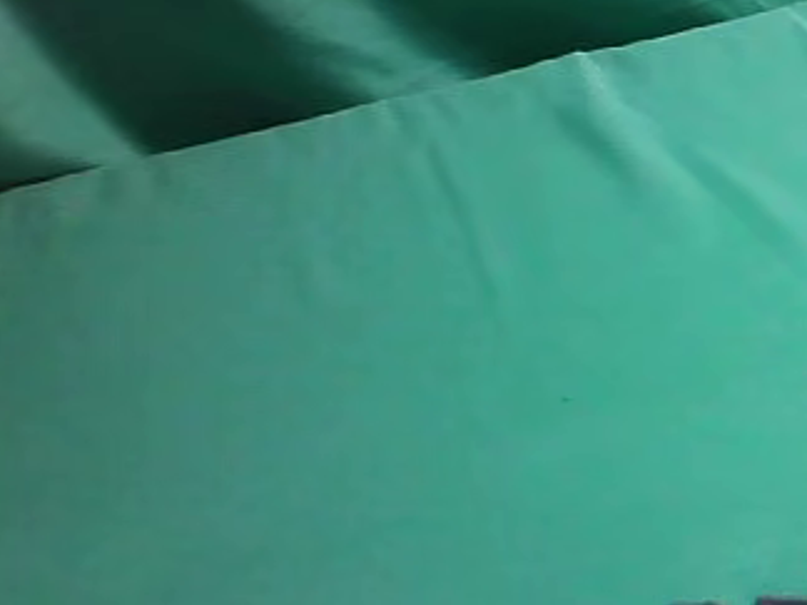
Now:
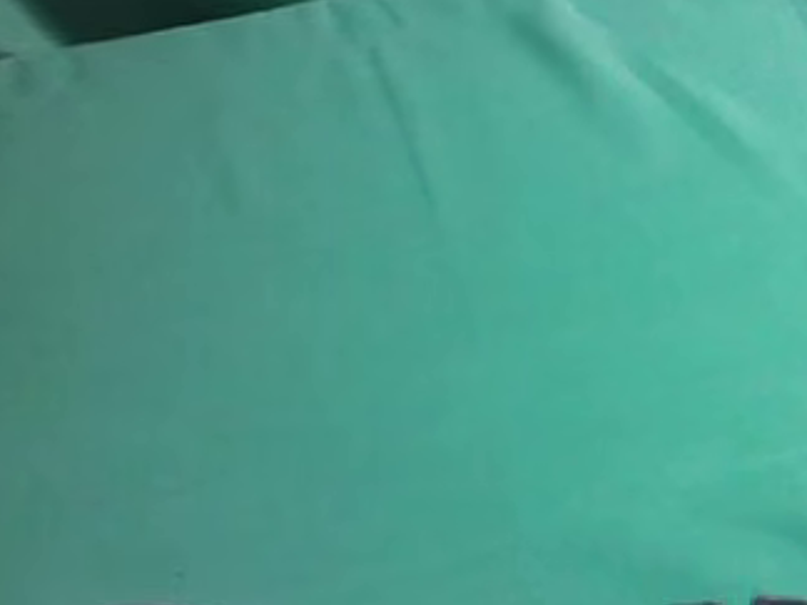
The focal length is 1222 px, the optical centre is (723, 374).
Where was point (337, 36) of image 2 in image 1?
[398, 134]
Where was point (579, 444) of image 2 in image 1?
[637, 526]
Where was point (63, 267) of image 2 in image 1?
[160, 371]
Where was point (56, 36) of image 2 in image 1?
[138, 145]
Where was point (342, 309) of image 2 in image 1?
[415, 403]
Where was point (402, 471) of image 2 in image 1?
[476, 557]
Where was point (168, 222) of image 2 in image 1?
[252, 324]
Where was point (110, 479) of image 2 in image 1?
[214, 572]
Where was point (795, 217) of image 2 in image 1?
out of view
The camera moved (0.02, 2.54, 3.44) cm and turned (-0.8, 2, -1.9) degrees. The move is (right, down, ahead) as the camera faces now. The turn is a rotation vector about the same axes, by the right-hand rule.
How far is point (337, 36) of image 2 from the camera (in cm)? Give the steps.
Same point in image 1: (398, 134)
Lens distortion: small
Without the rotation = (398, 134) rotated by (0.8, -2, 1.9) degrees = (359, 102)
Disparity in y = 102 - 36 = 66 px
Pixels from centre = 102 - 374 = -272 px
Depth = (focal length * move down - pixels from centre * move ahead) / disparity = (1222 * 2.54 - (-272) * 3.44) / 66 = (3103.88 - (-935.68)) / 66 = 4039.56 / 66 = 61.2 cm
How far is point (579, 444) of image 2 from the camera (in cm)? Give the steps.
Same point in image 1: (637, 526)
Lens distortion: small
Without the rotation = (637, 526) rotated by (0.8, -2, 1.9) degrees = (589, 506)
Disparity in y = 506 - 444 = 62 px
Pixels from centre = 506 - 374 = 132 px
Depth = (focal length * move down - pixels from centre * move ahead) / disparity = (1222 * 2.54 - 132 * 3.44) / 62 = (3103.88 - 454.08) / 62 = 2649.8 / 62 = 42.7 cm
